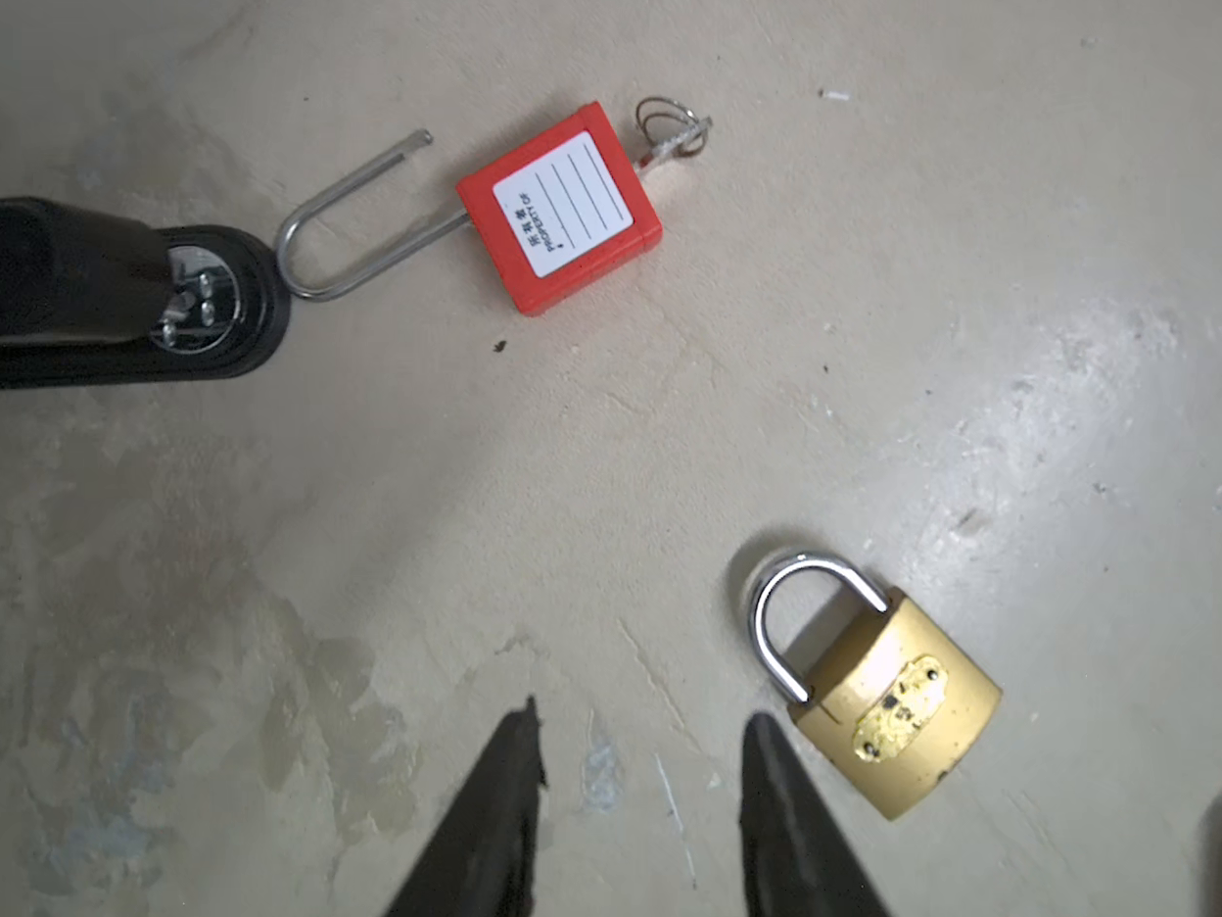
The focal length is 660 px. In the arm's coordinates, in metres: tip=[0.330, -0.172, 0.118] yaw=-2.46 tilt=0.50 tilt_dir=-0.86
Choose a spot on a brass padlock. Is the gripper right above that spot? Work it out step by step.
Brass padlock: pixel (898, 700)
Spot straight below the gripper: (640, 572)
Gap right in the picture ≈ 0.072 m
Gap up in the picture ≈ -0.030 m
Picture right, in the arm's axes = (cos(yaw), sin(yaw)) = (cos(-2.46), sin(-2.46)) = (-0.777, -0.630)
Picture up, in the arm's axes = (-sin(yaw), cos(yaw)) = (0.630, -0.777)
Move = gap right × picture right + gap up × picture up = 0.072 × (-0.777, -0.630) + (-0.030) × (0.630, -0.777) = (-0.075, -0.022) m
Target = tip + move = (0.330, -0.172) + (-0.075, -0.022) = (0.255, -0.194) m
Length of the move = √((-0.075)² + (-0.022)²) = 0.078 m
Lined up (within 0.02 m)? 0.078 ≥ 0.02, so no
